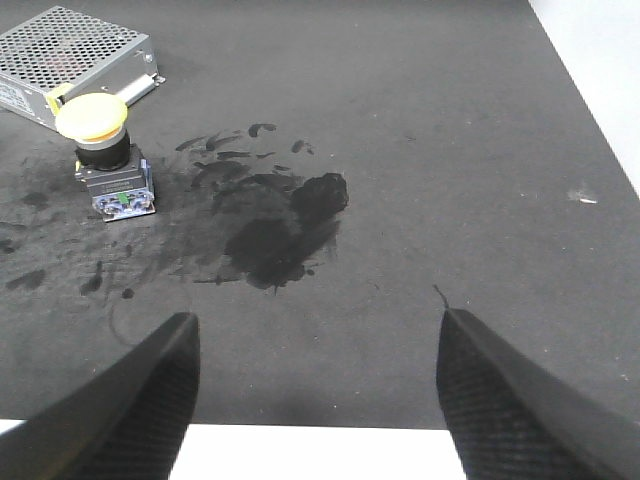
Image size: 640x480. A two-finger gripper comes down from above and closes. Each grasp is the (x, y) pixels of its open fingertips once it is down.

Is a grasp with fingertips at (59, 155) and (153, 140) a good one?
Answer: Yes

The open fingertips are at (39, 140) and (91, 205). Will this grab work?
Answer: No

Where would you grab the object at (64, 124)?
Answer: [[47, 175], [164, 133]]

